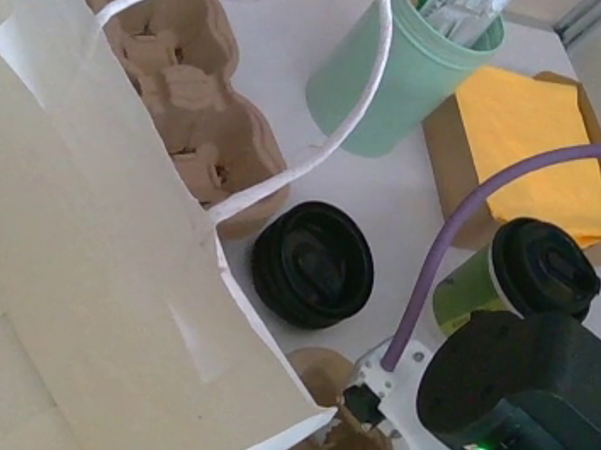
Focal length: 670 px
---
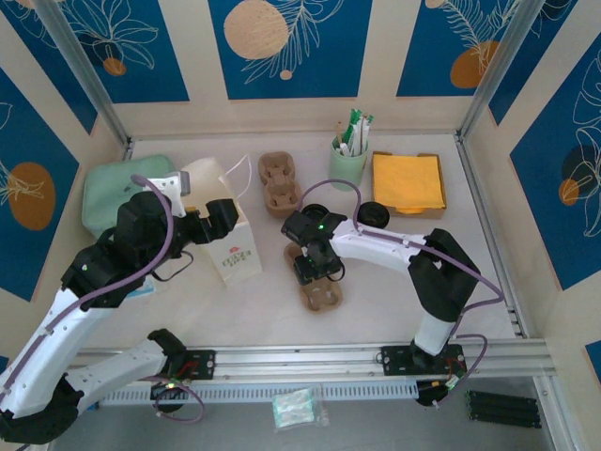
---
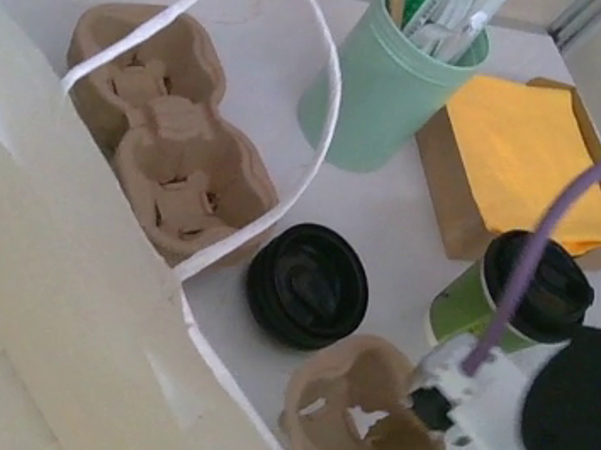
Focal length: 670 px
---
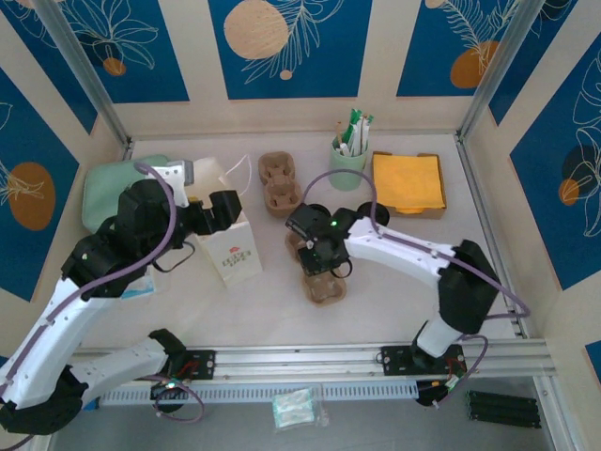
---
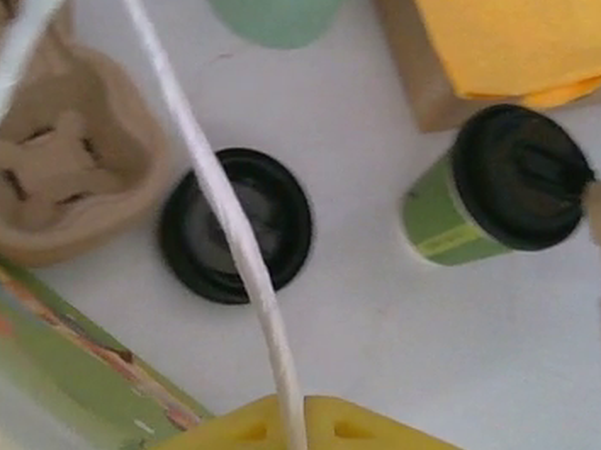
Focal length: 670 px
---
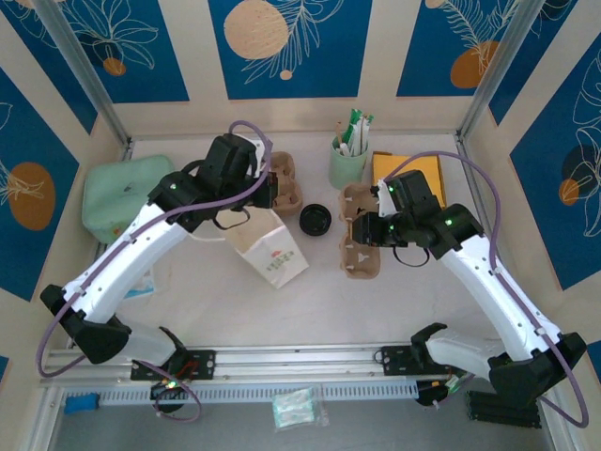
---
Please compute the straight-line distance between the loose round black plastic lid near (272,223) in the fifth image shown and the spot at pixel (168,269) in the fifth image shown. 0.071m
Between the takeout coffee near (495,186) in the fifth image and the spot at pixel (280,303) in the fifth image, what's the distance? 0.155m
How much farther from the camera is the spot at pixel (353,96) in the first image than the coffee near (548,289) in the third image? 0.088m
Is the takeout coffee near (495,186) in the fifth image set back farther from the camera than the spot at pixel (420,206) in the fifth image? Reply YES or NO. NO
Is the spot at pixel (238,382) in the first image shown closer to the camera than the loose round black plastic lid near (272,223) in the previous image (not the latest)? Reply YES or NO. YES
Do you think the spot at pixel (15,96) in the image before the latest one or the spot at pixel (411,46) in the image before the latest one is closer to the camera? the spot at pixel (15,96) in the image before the latest one
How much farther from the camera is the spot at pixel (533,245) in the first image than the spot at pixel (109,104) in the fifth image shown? 0.134m
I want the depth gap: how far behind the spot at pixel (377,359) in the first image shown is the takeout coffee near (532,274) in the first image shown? 0.124m
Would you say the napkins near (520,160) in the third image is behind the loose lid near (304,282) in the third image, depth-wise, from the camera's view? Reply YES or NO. YES
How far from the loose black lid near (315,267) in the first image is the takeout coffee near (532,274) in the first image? 0.155m
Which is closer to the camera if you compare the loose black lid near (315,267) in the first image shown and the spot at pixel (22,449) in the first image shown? the spot at pixel (22,449) in the first image shown
